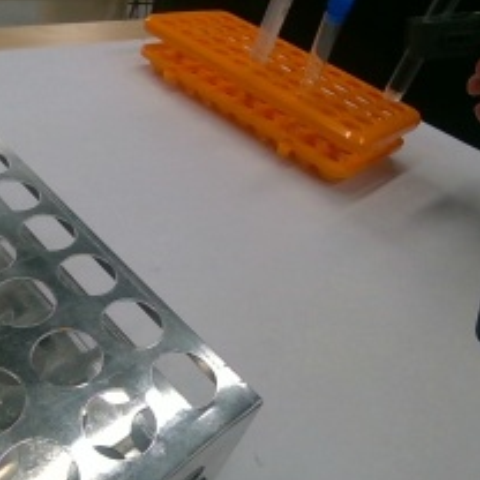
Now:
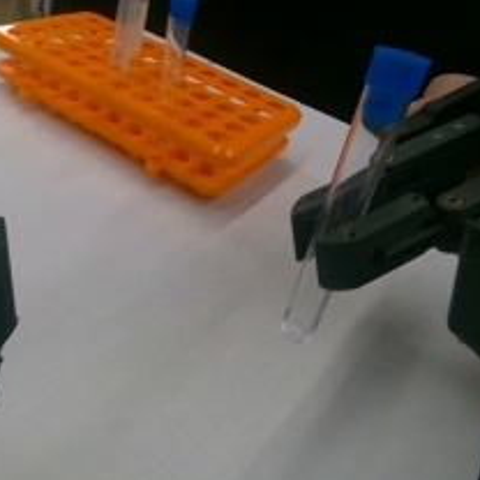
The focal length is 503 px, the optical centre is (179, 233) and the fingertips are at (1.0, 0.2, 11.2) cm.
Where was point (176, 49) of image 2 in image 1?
[325, 43]
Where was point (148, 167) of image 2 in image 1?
[281, 148]
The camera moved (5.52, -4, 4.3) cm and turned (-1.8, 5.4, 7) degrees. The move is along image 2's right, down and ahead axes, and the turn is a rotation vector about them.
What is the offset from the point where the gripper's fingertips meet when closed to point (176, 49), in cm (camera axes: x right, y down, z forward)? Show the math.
In image 1: (325, 43)
Lens distortion: small
With the camera's turn undone = (325, 43) rotated by (1.8, -5.4, -7) degrees = (252, 15)
Parallax in x = 252 − 176 = 76 px
Pixels from centre = 252 − 179 = 73 px
Depth = (focal length × move right − pixels from centre × move ahead) ÷ parallax = (503 × 5.52 − 73 × 4.3) ÷ 76 = (2776.56 − 313.9) ÷ 76 = 2462.66 ÷ 76 = 32.4 cm
Right of the camera = (x − centre x) × depth ÷ focal length = (176 − 179) × 32.4 ÷ 503 = -0.2 cm
Down from the camera = (y − centre y) × depth ÷ focal length = (49 − 233) × 32.4 ÷ 503 = -11.9 cm
From the fingertips = (right, down, depth) − fingertips = (-0.2, -11.9, 32.4) − (1.0, 0.2, 11.2) = (-1.2, -12.1, 21.2) cm
Between the fingers? no
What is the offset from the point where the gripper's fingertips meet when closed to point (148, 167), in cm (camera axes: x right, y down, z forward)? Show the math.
In image 1: (281, 148)
Lens distortion: small
With the camera's turn undone = (281, 148) rotated by (1.8, -5.4, -7) degrees = (221, 124)
Parallax in x = 221 − 148 = 73 px
Pixels from centre = 221 − 179 = 42 px
Depth = (focal length × move right − pixels from centre × move ahead) ÷ parallax = (503 × 5.52 − 42 × 4.3) ÷ 73 = (2776.56 − 180.6) ÷ 73 = 2595.96 ÷ 73 = 35.6 cm
Right of the camera = (x − centre x) × depth ÷ focal length = (148 − 179) × 35.6 ÷ 503 = -2.2 cm
Down from the camera = (y − centre y) × depth ÷ focal length = (167 − 233) × 35.6 ÷ 503 = -4.7 cm
From the fingertips = (right, down, depth) − fingertips = (-2.2, -4.7, 35.6) − (1.0, 0.2, 11.2) = (-3.2, -4.9, 24.4) cm
Between the fingers? no
